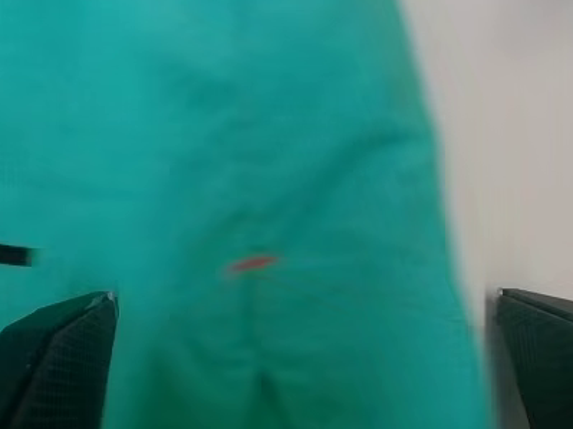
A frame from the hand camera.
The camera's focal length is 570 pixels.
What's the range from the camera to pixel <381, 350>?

3.7 in

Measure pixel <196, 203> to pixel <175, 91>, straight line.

1.0 in

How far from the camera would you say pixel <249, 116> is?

4.5 in

